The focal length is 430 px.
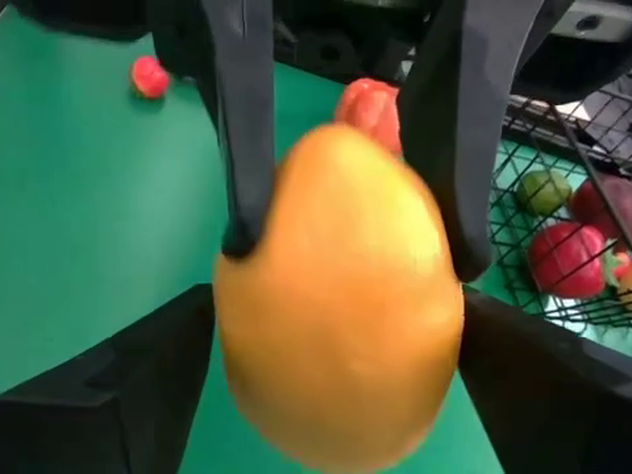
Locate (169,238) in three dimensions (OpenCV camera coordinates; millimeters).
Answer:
(-101, 1, 291)

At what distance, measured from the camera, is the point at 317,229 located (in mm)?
78

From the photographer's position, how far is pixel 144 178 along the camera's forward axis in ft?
1.018

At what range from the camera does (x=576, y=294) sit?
14.58 inches

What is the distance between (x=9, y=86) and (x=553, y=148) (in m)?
0.593

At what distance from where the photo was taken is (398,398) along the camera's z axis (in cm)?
8.3

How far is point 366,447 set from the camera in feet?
0.290

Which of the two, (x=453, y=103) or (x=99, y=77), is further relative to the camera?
(x=99, y=77)

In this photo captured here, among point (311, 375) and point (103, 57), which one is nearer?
point (311, 375)

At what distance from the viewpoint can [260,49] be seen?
8.1 cm

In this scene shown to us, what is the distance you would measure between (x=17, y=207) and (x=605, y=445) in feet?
1.012

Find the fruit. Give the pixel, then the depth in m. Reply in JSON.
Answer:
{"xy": [333, 316], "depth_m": 0.078}

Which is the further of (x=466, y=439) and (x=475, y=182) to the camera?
(x=466, y=439)

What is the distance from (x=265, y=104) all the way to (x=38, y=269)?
0.232 meters

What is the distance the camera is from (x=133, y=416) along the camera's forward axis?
0.210 ft

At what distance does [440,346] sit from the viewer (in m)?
0.085

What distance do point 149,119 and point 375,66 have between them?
0.252 m

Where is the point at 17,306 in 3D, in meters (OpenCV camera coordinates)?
(-0.167, 0.039, 0.232)
